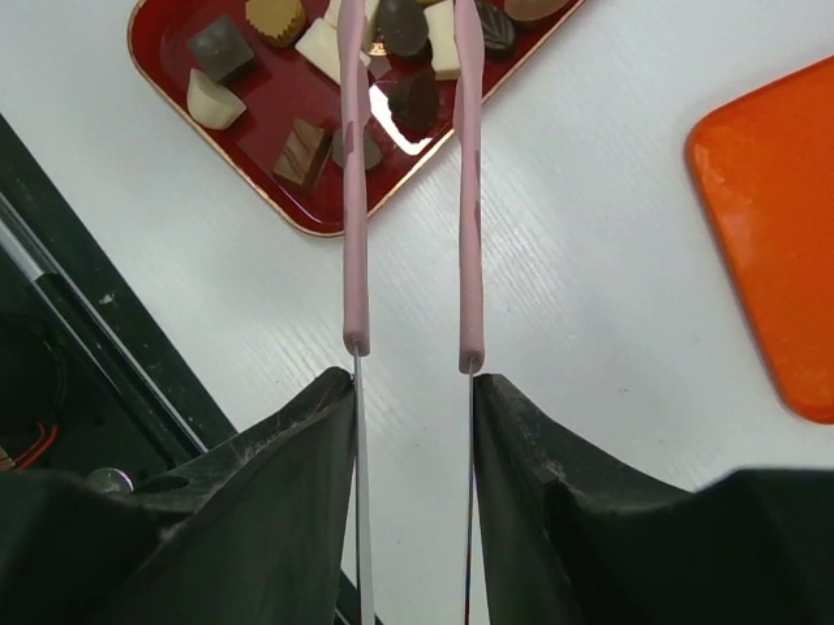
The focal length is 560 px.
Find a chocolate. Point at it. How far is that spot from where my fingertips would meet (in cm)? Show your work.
Where the fingertips would meet: at (413, 379), depth ≈ 14.9 cm
Chocolate: at (222, 51), depth ≈ 29.3 cm
Ahead = object depth - fingertip depth = 29.3 - 14.9 = 14.4 cm
Right of the fingertips ≈ -10.3 cm
Down from the fingertips ≈ -15.4 cm
Straight-line distance = sqrt(ahead^2 + right^2 + down^2) = sqrt(14.4^2 + (-10.3)^2 + (-15.4)^2) = 23.5 cm
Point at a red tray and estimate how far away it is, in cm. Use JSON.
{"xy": [287, 91], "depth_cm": 31.0}
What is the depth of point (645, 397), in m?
0.318
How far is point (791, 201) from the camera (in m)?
0.309
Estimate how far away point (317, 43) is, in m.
0.294
